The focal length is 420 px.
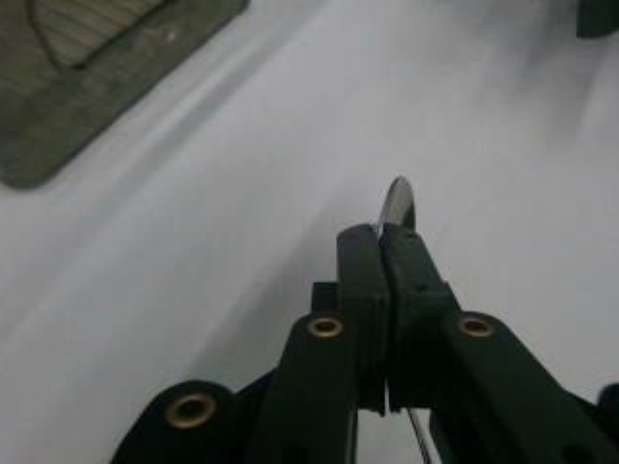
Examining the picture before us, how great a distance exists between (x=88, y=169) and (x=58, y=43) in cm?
4.8

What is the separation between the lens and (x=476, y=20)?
0.242 metres

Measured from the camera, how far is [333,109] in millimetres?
198

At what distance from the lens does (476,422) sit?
5.6 cm

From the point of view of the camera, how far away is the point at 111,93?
16.9cm

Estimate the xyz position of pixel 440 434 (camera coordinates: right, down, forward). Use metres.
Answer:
(0.022, 0.035, 0.070)

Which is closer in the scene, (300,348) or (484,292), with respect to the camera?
(300,348)

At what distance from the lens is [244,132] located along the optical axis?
186 mm

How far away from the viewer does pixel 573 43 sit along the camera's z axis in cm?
24.2

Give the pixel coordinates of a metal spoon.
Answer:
(401,203)

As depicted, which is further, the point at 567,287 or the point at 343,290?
the point at 567,287

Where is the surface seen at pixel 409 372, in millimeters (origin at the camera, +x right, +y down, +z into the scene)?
(19, 26, 78)

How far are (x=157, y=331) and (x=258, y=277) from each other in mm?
38

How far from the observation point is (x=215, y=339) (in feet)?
0.473

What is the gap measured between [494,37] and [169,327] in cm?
23.1

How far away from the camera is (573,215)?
183 mm

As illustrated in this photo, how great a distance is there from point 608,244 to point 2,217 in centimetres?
24.4

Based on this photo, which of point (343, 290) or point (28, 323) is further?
point (28, 323)
